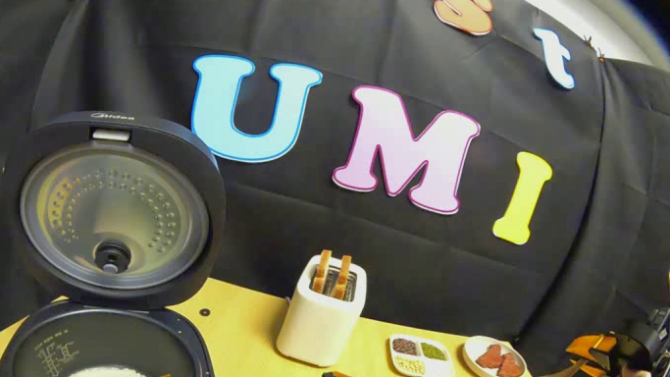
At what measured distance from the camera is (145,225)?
0.28 metres

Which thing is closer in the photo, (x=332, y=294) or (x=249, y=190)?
(x=332, y=294)

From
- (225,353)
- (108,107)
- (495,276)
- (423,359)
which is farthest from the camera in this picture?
(495,276)

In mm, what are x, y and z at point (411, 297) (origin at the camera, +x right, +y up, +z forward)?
(229, -331, 815)

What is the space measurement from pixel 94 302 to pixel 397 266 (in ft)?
2.33

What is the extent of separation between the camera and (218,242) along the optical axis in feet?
0.99

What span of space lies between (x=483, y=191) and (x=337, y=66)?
1.762 feet

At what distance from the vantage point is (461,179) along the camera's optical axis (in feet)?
2.67

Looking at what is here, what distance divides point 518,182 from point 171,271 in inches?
36.19

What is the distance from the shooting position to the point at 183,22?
0.72 m

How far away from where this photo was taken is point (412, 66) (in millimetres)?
778

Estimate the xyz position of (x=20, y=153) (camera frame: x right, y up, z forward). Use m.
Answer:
(-0.261, 0.051, 0.167)

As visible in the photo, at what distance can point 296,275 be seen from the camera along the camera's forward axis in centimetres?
77.7

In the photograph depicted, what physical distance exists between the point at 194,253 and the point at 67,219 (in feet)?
0.49

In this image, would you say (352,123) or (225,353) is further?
(352,123)

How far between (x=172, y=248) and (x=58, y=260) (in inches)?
5.62

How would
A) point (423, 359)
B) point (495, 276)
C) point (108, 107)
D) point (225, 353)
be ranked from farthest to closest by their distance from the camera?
point (495, 276) → point (108, 107) → point (423, 359) → point (225, 353)

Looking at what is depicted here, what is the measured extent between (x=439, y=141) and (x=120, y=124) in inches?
29.66

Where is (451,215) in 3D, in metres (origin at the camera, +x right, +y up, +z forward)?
(0.323, -0.070, 0.817)

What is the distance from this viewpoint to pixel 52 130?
17.6 centimetres

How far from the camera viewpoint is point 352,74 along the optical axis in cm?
77.4

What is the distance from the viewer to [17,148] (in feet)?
0.54

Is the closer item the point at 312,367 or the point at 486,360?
the point at 312,367
